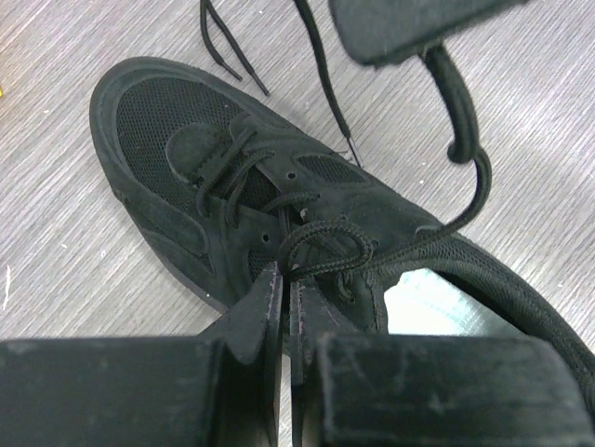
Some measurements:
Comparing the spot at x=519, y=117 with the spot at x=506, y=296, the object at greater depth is the spot at x=519, y=117.
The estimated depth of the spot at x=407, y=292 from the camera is 20 centimeters.
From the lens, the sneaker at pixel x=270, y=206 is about 16 centimeters away.
